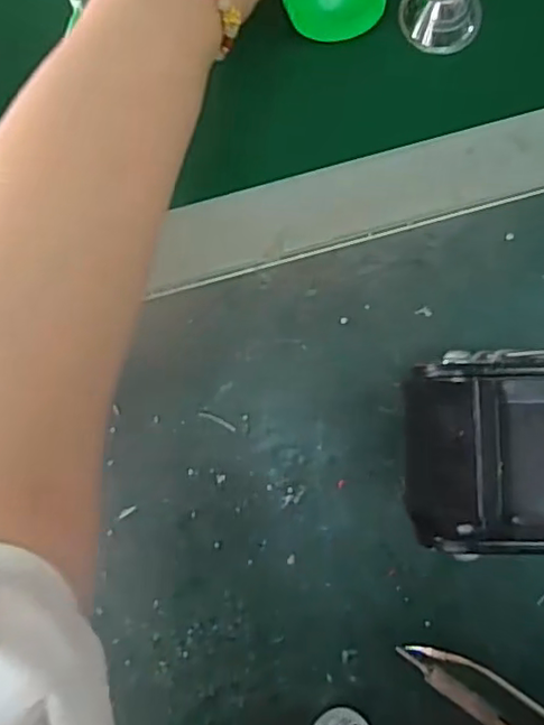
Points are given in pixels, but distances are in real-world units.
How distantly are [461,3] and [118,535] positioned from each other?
12.41 inches

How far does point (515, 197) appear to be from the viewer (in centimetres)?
32.1

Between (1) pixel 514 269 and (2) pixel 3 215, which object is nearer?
(2) pixel 3 215

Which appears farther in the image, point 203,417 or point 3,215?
point 203,417

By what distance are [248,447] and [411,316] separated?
102 millimetres

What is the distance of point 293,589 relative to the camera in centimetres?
32.8

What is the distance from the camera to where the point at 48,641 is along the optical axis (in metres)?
0.166

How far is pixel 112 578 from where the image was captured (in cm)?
33.8

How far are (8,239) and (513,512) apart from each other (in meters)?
0.168

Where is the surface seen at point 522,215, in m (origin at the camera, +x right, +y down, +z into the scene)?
(0.125, -0.074, 0.321)

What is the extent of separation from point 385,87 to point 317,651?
14.19 inches

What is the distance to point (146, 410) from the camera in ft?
1.123

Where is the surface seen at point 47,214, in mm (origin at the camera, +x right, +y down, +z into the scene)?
(-69, -47, 212)

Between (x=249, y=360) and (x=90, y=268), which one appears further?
(x=249, y=360)

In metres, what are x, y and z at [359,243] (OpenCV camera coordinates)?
(0.045, -0.062, 0.334)

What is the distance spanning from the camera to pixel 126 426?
1.128 feet

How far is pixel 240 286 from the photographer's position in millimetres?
343

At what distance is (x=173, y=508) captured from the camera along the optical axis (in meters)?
0.339

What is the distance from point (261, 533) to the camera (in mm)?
332

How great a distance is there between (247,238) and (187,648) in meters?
0.198

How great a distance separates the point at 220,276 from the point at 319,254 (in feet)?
0.170
